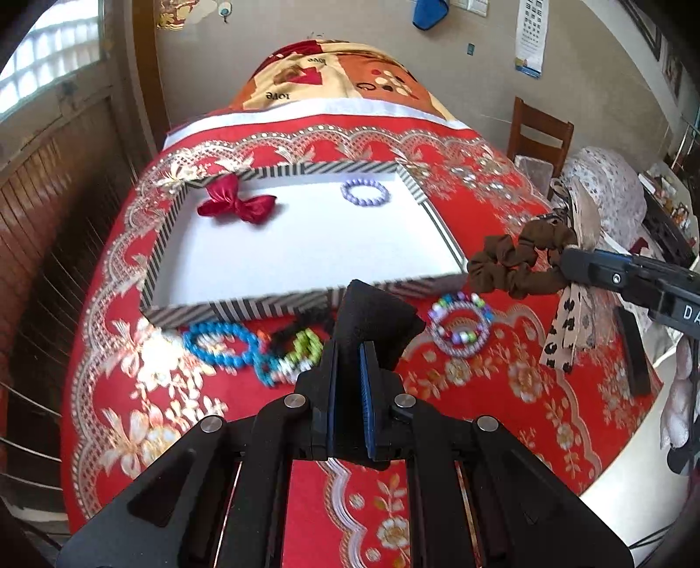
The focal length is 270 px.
Checking: how far is the point at (344, 491) from my camera right now? In millimetres, please.

161

Estimate depth: the red tablecloth located at (477, 389). In millimetres, please.

216

Depth of the red bow located at (236, 203) from the viewer? In millimetres, please.

311

Please determine how far apart the red bow located at (236, 203) and the point at (344, 491) are. In millimetres, please.

330

So how far is the red tablecloth located at (477, 389) from the striped box located at (280, 306)? In millimetres, please.

196

